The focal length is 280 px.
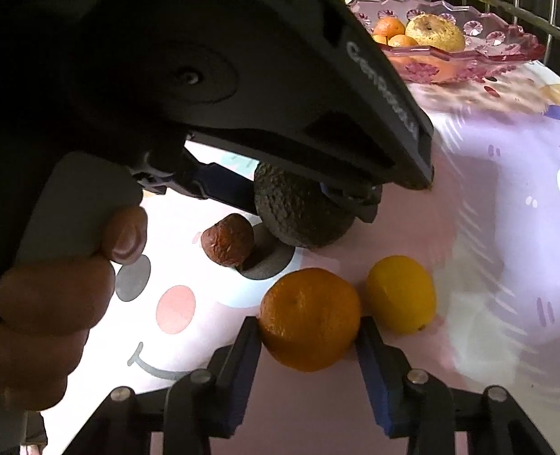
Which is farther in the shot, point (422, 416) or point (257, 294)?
point (257, 294)

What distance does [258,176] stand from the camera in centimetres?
14.1

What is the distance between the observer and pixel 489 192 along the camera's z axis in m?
0.144

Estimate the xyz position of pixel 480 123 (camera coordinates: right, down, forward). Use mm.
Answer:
(170, -96, 182)

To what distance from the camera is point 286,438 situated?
0.105 meters

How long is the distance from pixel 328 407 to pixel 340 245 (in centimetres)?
8.9

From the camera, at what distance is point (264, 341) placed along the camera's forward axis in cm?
10.8

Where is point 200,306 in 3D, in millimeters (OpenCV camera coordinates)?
(-50, 48, 162)

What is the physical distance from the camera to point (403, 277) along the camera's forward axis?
0.357 feet

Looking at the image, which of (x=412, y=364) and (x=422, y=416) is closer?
(x=422, y=416)

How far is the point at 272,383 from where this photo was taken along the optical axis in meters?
0.124

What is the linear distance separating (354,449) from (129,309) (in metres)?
0.174

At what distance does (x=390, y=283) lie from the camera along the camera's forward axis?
0.109m

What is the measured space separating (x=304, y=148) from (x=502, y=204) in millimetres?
145

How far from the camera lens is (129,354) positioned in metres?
0.158

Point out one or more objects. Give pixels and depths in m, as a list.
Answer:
- lemon [402, 295]: 0.105 m
- orange [309, 318]: 0.099 m
- shrivelled brown fruit [228, 241]: 0.154 m

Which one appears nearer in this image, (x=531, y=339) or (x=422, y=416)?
(x=422, y=416)

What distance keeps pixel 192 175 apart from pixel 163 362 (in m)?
0.113
